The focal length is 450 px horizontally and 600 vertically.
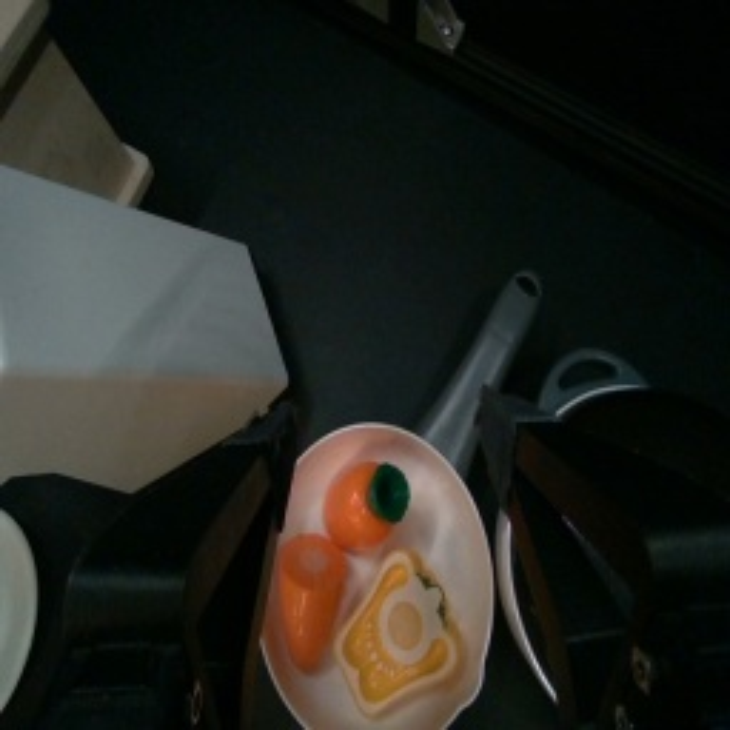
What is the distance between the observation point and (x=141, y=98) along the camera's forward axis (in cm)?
34.4

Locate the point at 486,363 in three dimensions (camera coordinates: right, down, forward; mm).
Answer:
(61, 0, 232)

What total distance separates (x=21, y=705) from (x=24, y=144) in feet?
0.76

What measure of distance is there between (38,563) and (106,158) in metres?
0.20

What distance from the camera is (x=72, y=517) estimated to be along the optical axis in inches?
10.37

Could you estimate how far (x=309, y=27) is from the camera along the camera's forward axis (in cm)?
34.9

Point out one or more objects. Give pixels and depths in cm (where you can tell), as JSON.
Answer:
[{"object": "pan handle", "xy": [486, 357], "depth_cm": 23.3}, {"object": "block", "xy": [115, 286]}]

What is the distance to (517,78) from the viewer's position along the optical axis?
1.013 ft

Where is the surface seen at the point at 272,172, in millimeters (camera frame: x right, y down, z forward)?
(-67, -100, 314)

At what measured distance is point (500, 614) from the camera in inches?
8.90

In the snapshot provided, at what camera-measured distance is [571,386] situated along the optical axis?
0.22 metres

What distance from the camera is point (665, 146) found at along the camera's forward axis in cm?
28.7

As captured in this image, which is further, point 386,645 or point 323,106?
point 323,106

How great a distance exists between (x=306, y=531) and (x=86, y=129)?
23.7cm

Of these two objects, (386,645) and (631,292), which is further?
(631,292)

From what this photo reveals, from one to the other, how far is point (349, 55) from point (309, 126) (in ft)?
0.19

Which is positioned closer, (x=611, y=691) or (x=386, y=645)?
(x=611, y=691)

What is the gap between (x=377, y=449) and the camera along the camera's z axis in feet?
0.74
